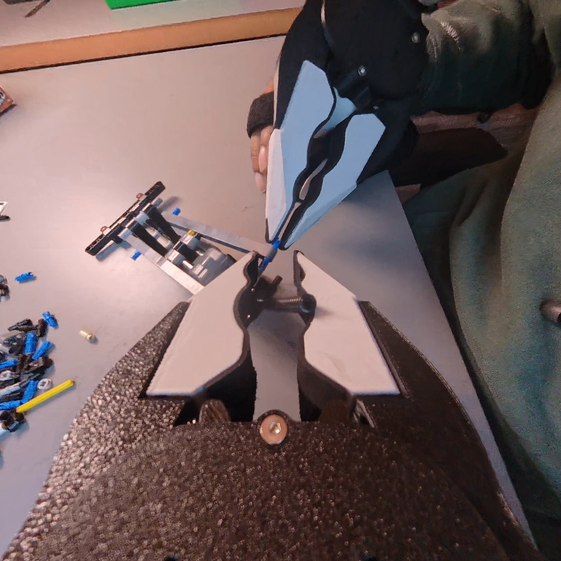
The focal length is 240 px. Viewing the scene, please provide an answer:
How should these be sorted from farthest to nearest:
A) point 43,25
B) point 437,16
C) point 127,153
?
point 43,25
point 127,153
point 437,16

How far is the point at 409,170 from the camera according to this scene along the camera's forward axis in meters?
0.327

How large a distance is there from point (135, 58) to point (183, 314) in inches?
23.55

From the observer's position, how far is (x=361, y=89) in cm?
14.6

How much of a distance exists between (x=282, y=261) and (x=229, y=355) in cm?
15.1

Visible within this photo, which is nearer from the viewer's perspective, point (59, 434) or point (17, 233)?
point (59, 434)

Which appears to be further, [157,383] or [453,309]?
[453,309]

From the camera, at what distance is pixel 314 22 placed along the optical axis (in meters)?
0.128

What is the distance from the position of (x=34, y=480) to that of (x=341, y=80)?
326 millimetres

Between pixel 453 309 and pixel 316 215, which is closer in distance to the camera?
pixel 316 215

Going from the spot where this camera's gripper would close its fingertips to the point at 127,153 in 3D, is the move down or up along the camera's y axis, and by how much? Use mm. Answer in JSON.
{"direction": "up", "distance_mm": 153}

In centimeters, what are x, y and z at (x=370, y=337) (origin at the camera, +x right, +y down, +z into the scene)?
(3.1, 1.9, 8.0)

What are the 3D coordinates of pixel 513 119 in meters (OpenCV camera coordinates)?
(1.294, -0.893, 1.309)

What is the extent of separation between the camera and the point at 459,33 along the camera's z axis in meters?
0.198

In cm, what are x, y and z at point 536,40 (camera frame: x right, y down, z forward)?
(22.7, -21.2, 20.8)

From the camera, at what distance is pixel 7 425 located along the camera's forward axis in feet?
0.551

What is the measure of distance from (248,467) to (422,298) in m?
0.189

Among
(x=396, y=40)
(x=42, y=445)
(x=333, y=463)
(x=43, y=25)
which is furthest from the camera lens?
(x=43, y=25)

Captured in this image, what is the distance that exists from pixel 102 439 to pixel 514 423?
0.192 meters

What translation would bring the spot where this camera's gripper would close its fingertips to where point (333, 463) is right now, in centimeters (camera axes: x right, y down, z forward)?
(1.1, 5.1, -10.6)

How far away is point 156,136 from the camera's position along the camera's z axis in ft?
1.062

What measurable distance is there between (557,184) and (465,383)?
0.127 meters

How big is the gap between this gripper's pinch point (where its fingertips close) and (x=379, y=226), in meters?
0.126

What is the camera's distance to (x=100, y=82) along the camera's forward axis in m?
0.407

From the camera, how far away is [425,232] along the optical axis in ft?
0.725

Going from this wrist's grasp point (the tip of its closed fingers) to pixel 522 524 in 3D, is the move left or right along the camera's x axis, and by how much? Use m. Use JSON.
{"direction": "right", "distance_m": 0.130}

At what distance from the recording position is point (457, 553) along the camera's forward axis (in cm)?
3.7
